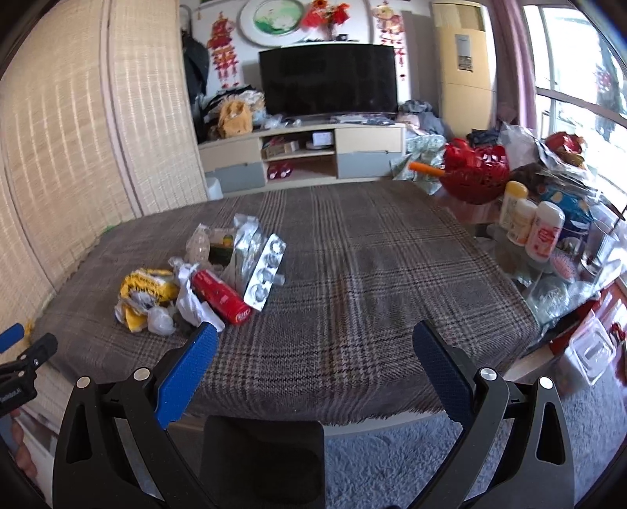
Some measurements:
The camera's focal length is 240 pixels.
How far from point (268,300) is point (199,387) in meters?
0.142 metres
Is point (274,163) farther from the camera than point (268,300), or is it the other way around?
point (274,163)
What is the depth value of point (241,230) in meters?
0.330 metres
